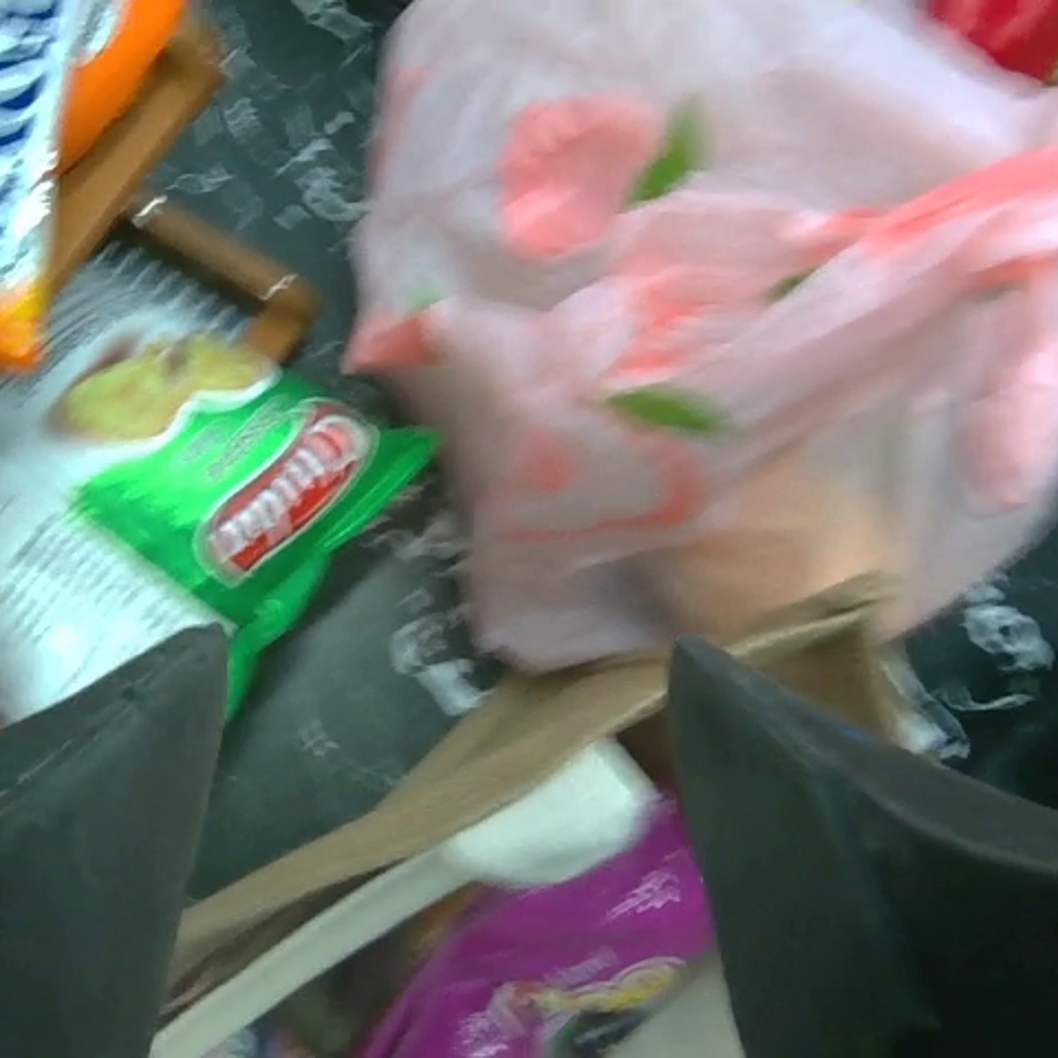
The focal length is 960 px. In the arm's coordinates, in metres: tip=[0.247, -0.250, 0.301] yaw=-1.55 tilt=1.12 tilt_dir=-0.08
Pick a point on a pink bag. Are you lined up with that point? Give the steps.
Pink bag: pixel (757, 243)
Spot straight below the gripper: (320, 724)
Gap right in the image ≈ 0.085 m
Gap up in the image ≈ 0.105 m
Image right, in the arm's axes = (cos(yaw), sin(yaw)) = (cos(-1.55), sin(-1.55)) = (0.021, -1.000)
Image up, in the arm's axes = (-sin(yaw), cos(yaw)) = (1.000, 0.021)
Move = gap right * image right + gap up * image up = 0.085 * (0.021, -1.000) + 0.105 * (1.000, 0.021) = (0.107, -0.083) m
New position = tip + move = (0.247, -0.250) + (0.107, -0.083) = (0.354, -0.333) m
Distance to move = sqrt(0.107^2 + (-0.083)^2) = 0.135 m
Lined up (within 0.02 m)? 0.135 >= 0.02, so no
